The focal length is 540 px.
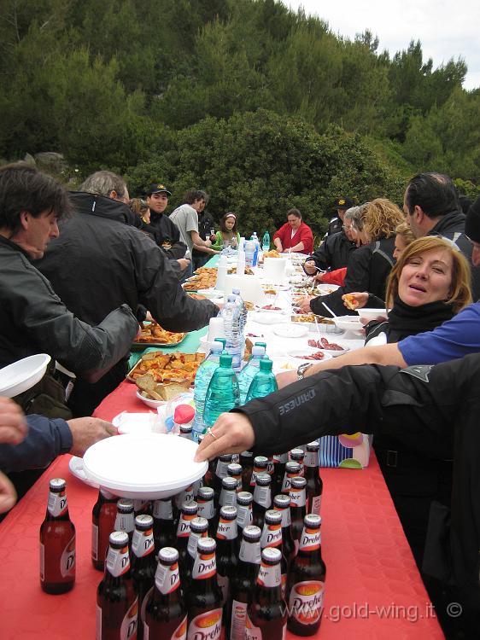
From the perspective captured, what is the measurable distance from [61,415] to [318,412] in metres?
1.02

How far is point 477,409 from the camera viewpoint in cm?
132

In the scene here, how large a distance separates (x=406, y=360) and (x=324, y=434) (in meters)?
0.73

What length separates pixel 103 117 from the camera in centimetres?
1756

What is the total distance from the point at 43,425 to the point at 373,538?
3.23 ft

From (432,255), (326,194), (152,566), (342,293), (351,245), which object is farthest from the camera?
(326,194)

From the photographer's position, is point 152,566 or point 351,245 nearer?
point 152,566

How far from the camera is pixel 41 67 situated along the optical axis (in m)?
17.7

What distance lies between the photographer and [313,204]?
15.4 meters

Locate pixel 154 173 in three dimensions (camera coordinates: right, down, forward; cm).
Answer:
(-262, -448, 1653)

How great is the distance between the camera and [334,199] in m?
15.3

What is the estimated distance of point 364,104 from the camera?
21.3 metres

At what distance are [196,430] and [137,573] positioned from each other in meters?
0.71

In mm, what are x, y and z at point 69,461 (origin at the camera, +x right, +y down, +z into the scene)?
(-557, 462, 1770)

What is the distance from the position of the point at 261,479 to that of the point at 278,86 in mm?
20578

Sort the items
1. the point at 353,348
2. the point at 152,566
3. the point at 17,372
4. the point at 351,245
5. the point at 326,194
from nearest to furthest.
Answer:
1. the point at 152,566
2. the point at 17,372
3. the point at 353,348
4. the point at 351,245
5. the point at 326,194

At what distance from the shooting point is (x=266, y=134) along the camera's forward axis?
51.6ft

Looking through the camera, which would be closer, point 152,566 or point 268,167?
point 152,566

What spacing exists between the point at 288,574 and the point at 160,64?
25464mm

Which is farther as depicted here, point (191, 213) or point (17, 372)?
point (191, 213)

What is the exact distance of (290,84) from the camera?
19.6 meters

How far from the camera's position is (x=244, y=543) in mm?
1033

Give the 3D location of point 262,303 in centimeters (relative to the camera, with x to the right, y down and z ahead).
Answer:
(17, -13, 411)
